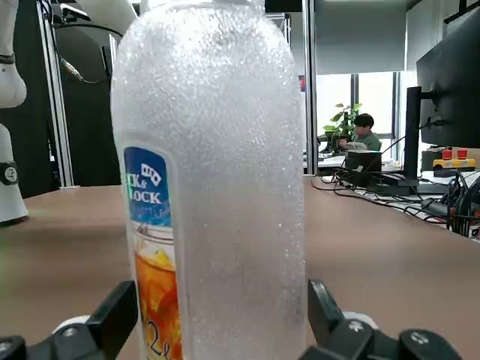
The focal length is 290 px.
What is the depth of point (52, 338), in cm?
9.4
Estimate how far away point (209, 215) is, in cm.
11.2
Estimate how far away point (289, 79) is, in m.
0.121
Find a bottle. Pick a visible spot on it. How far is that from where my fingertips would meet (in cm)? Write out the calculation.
Where the fingertips would meet: at (225, 283), depth ~ 15.6 cm
Bottle: at (205, 110), depth ~ 10.6 cm
Forward = object depth - fingertip depth = 10.6 - 15.6 = -5.0 cm
Right of the fingertips ~ -0.4 cm
Down from the fingertips ~ -8.0 cm
Distance = sqrt(forward**2 + right**2 + down**2) = sqrt((-5.0)**2 + (-0.4)**2 + (-8.0)**2) = 9.4 cm
